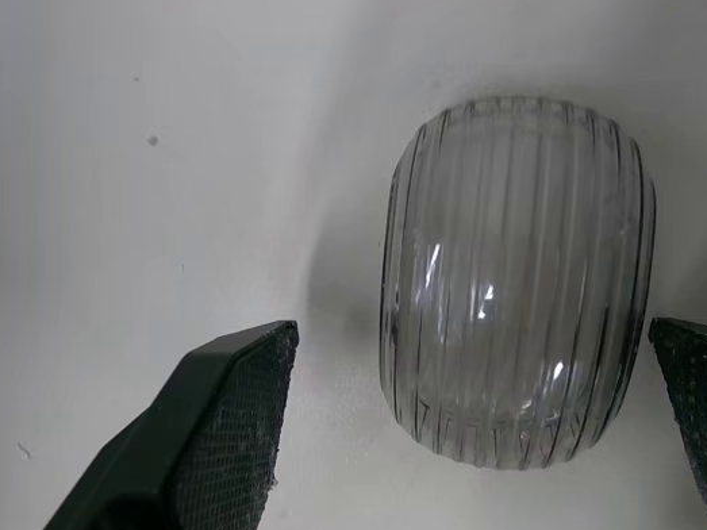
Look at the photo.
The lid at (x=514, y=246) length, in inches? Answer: 2.5 inches
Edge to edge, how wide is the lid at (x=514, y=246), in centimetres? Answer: 4.3 centimetres
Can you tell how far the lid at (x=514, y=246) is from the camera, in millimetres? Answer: 78 millimetres
